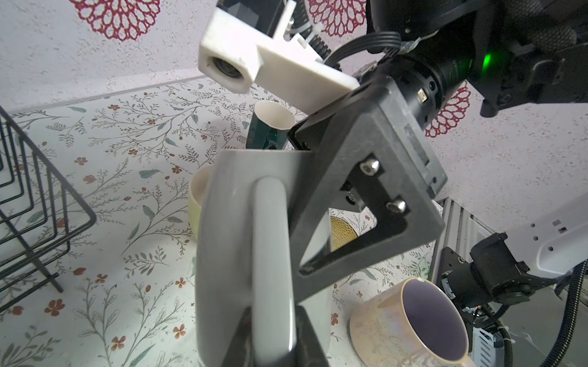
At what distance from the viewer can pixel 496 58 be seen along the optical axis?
0.497ft

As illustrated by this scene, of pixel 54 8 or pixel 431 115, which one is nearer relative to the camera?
pixel 431 115

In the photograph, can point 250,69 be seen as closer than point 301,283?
No

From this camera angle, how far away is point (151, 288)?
11.05 inches

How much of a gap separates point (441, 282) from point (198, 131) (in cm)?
56.8

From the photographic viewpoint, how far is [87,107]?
1.369 ft

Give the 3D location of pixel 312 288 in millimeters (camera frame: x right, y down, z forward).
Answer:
(7, 42, 98)

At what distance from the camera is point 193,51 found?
24.09 inches

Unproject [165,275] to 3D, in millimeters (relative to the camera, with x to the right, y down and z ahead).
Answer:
(-174, 116, 296)

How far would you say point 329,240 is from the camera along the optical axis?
0.11 m

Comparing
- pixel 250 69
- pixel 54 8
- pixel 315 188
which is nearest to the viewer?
pixel 315 188

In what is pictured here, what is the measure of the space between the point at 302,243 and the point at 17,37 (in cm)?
56.0

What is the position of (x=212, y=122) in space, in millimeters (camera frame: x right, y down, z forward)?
(-192, -134, 526)

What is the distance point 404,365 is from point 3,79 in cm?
72.0

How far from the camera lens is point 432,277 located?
1.568 ft

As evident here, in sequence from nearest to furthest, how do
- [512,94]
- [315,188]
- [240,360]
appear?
1. [240,360]
2. [315,188]
3. [512,94]

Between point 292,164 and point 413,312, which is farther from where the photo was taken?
point 413,312

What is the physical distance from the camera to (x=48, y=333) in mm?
218

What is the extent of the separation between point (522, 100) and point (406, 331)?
0.23m

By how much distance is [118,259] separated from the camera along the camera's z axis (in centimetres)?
28.5

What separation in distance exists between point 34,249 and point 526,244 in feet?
2.13

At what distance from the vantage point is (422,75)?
0.490ft

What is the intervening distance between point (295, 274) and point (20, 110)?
1.822 ft
